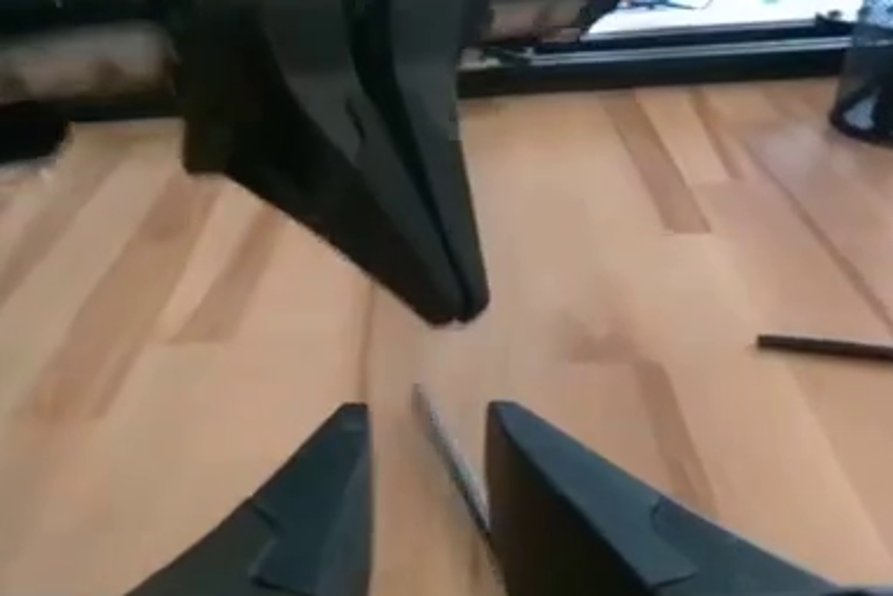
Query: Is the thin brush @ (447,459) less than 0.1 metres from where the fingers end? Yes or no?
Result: no
